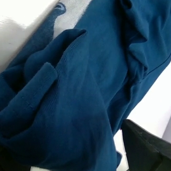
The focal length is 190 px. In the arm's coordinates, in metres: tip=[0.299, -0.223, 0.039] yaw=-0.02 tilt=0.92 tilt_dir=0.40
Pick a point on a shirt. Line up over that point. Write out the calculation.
Shirt: at (71, 99)
Spot straight below the gripper: (79, 122)
Error right in the picture ≈ -0.021 m
Error up in the picture ≈ 0.037 m
Picture right, in the arm's axes = (cos(yaw), sin(yaw)) = (cos(-0.02), sin(-0.02)) = (1.000, -0.020)
Picture up, in the arm's axes = (-sin(yaw), cos(yaw)) = (0.020, 1.000)
Move = error right × picture right + error up × picture up = -0.021 × (1.000, -0.020) + 0.037 × (0.020, 1.000) = (-0.020, 0.037) m
Target = tip + move = (0.299, -0.223) + (-0.020, 0.037) = (0.279, -0.186) m
Distance to move = √((-0.020)² + 0.037²) = 0.042 m
Already lined up (within 0.02 m)? 0.042 ≥ 0.02, so no
